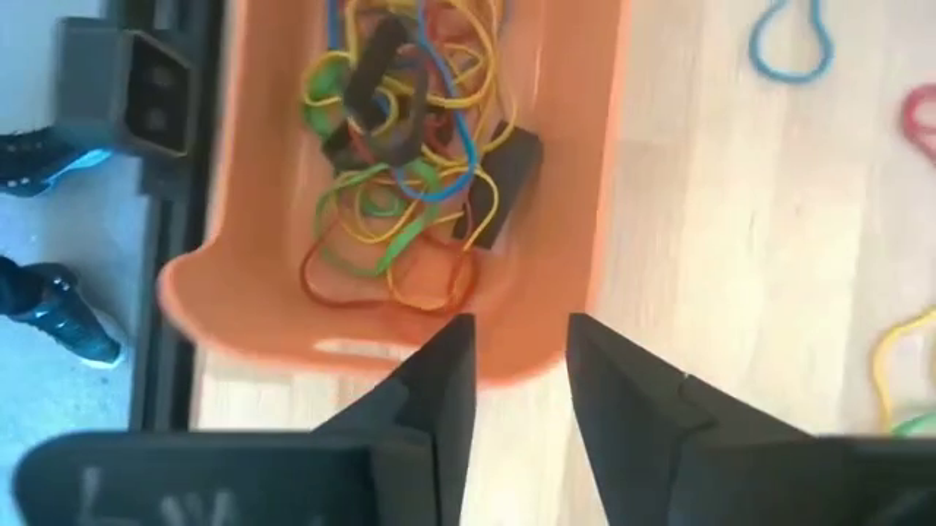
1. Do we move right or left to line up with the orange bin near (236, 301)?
Left.
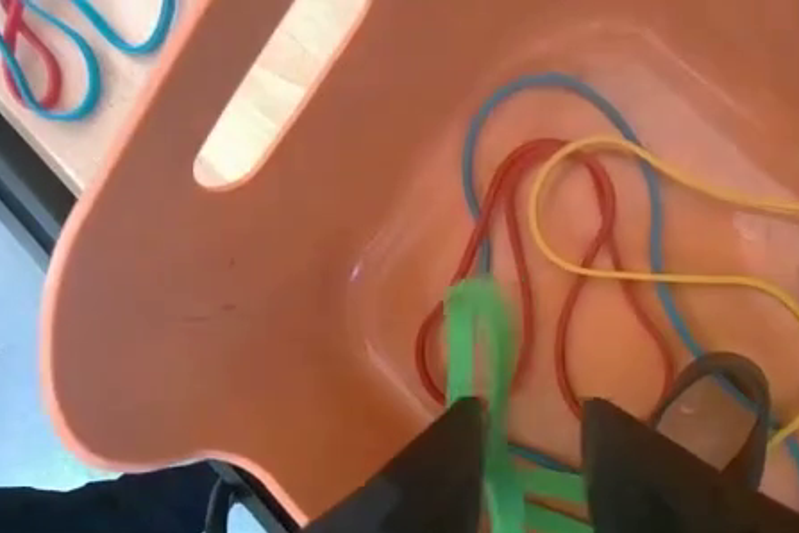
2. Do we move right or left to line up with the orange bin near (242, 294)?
Left.
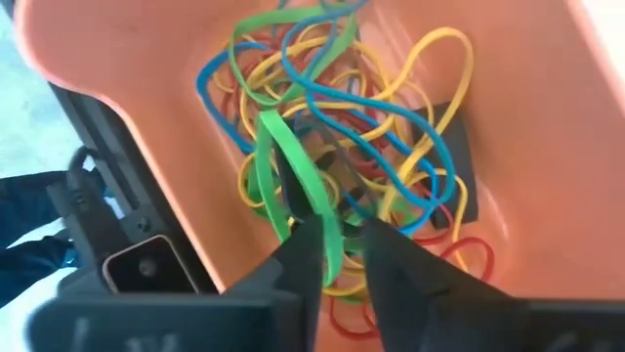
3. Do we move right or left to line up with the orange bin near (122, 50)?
Left.
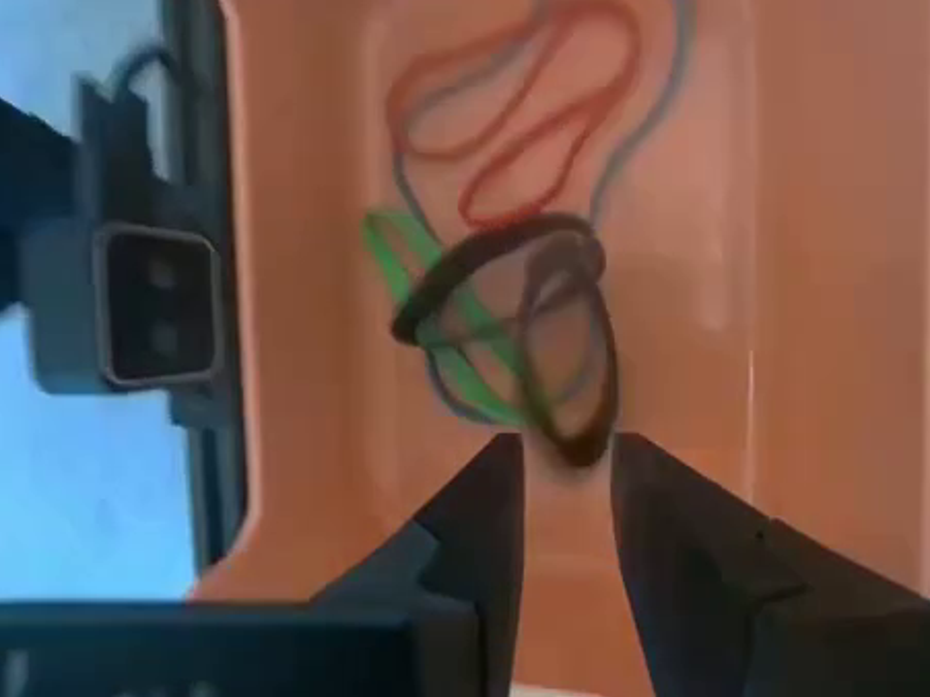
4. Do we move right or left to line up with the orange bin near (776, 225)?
Right.
